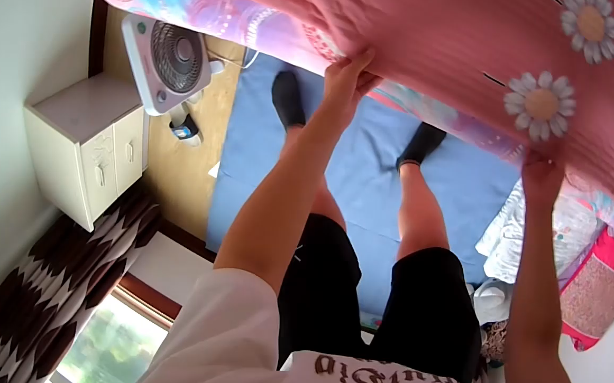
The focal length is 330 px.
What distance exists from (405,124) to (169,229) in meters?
1.419

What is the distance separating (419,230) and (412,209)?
4.02 inches

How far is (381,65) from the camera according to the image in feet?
1.691

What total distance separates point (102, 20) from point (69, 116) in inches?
17.55

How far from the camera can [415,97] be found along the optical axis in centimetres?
54.5

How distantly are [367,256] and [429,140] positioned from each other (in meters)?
0.593

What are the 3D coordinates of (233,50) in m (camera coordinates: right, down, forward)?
(-0.271, -0.497, 1.064)

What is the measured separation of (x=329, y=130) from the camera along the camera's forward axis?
46.6 centimetres

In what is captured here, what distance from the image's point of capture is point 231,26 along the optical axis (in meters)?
0.546

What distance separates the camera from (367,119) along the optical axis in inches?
41.25

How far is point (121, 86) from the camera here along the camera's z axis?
1.196 metres

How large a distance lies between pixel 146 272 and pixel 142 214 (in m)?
0.298

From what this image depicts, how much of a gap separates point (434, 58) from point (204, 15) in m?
0.442

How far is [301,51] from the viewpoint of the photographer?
553 mm

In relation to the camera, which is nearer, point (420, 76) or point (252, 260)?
point (252, 260)

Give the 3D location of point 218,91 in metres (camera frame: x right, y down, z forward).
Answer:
(-0.346, -0.377, 1.180)

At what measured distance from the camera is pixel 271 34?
21.30 inches

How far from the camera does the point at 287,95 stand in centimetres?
101.3

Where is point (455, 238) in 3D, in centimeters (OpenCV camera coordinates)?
(61.1, 21.0, 124.5)
